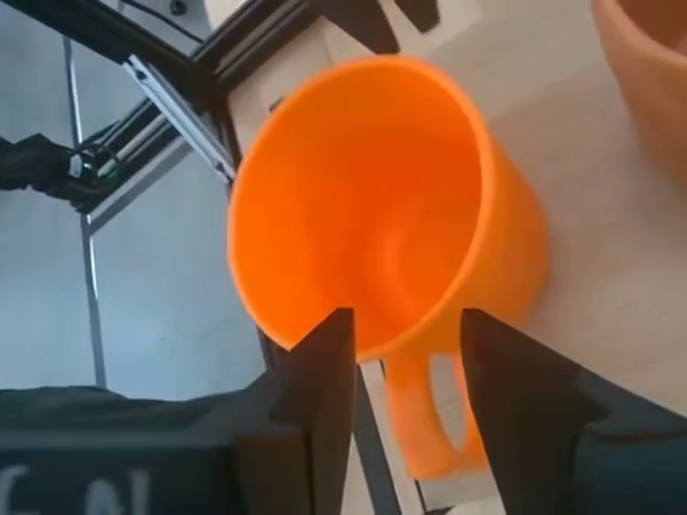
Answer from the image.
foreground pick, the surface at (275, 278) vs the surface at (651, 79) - The surface at (651, 79).
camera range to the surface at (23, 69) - 322.2cm.
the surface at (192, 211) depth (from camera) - 197.4cm.
